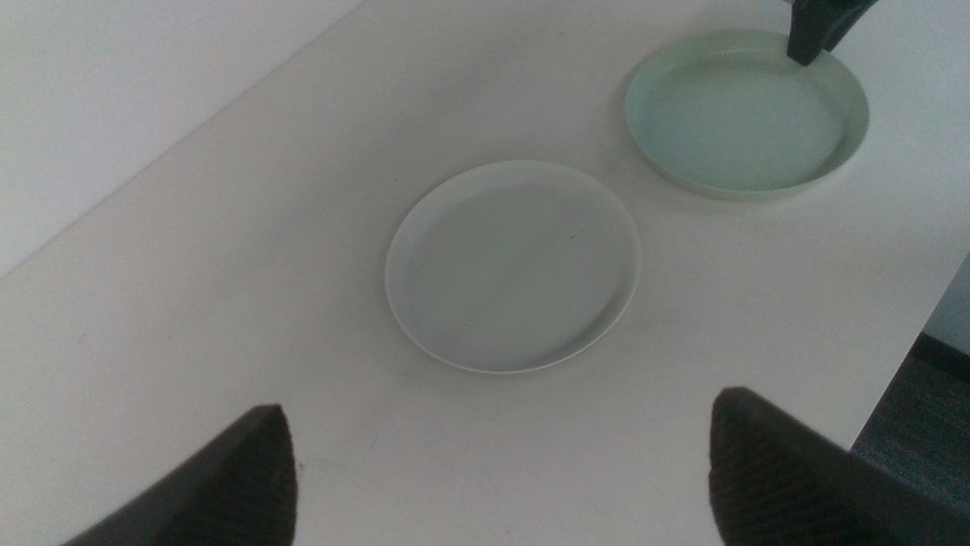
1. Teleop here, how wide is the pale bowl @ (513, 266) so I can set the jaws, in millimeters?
Somewhere near 195 mm.
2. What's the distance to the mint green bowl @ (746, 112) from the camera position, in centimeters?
I'd say 59 cm.
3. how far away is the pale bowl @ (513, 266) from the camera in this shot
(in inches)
Estimated at 21 in.
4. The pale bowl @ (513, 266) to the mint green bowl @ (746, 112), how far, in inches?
About 10 in, straight-line.
